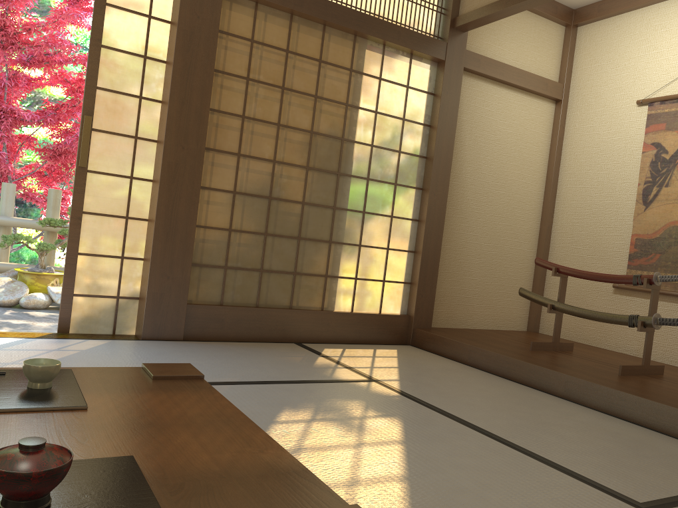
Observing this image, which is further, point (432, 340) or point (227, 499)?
point (432, 340)

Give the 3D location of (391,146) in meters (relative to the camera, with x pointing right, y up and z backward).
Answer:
(0.40, 0.82, -4.48)

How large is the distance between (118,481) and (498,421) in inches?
85.2

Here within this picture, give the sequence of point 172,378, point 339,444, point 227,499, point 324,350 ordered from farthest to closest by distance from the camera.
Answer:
point 324,350 → point 339,444 → point 172,378 → point 227,499

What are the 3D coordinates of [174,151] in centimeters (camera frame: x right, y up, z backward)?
(-100, 62, -358)

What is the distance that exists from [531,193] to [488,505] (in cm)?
393

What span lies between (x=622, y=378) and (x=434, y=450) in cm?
182

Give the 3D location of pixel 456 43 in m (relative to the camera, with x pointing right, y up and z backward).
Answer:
(0.92, 1.64, -4.60)

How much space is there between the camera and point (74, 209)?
11.5ft

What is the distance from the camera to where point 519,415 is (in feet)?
9.37

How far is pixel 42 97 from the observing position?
29.1 ft

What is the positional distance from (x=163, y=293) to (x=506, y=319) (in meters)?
3.04

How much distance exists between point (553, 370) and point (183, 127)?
2647 mm

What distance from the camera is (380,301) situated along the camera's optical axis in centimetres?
454

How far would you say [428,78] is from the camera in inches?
181

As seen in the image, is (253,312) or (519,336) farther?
(519,336)

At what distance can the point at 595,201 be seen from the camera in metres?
4.95

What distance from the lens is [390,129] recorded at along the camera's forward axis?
4.47 meters

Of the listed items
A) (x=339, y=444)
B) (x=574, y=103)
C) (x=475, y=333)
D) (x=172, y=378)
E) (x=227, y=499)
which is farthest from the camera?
(x=574, y=103)

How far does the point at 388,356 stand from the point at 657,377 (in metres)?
1.68

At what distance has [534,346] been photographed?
13.7 ft

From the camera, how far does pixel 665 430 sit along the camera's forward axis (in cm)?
287

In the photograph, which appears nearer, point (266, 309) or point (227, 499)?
point (227, 499)
